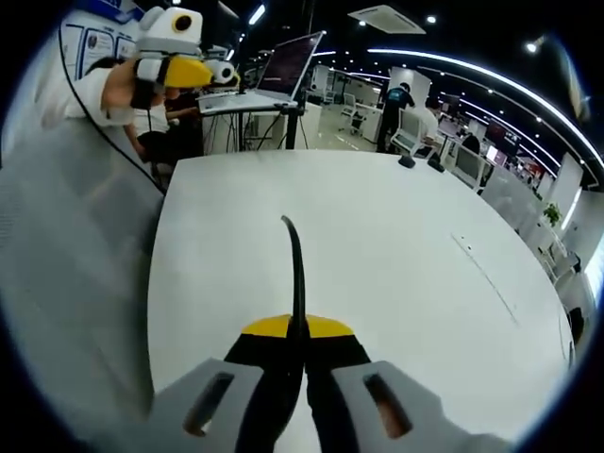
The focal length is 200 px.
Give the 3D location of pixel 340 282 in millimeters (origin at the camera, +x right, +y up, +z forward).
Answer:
(50, -70, 246)

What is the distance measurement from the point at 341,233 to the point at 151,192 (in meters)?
0.36

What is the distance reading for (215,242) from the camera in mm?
269

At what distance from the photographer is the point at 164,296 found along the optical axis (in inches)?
7.42

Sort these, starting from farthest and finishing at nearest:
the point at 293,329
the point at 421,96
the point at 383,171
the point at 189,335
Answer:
the point at 421,96 > the point at 383,171 > the point at 189,335 > the point at 293,329

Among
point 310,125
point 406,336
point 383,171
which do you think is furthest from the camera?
point 310,125

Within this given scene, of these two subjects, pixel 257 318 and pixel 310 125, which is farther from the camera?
pixel 310 125

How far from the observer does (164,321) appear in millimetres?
166

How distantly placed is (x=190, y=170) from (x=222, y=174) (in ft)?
0.31

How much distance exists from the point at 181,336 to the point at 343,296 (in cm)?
19.3

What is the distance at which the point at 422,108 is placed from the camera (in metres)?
1.79

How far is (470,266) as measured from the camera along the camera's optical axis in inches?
11.66

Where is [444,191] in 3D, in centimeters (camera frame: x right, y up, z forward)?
(52.3, 13.4, 57.6)

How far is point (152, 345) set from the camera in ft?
0.46

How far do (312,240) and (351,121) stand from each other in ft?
15.09

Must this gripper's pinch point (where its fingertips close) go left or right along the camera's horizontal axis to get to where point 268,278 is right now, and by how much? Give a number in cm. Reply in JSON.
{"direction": "left", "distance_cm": 4.4}

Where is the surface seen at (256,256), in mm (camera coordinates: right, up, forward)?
(-60, -38, 261)

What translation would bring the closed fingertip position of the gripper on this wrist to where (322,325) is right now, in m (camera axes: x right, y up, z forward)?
(0.007, 0.010, -0.028)

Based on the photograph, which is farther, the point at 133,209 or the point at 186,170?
the point at 186,170

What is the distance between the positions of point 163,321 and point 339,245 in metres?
0.26

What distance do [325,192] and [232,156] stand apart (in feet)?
0.94

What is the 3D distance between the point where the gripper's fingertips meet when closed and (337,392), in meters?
0.08

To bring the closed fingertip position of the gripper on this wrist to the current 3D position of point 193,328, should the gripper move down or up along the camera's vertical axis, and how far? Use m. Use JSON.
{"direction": "down", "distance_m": 0.046}

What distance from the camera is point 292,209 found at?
0.35 metres

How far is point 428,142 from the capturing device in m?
1.95

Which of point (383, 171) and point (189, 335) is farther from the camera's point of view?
point (383, 171)

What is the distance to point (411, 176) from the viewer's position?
0.60m
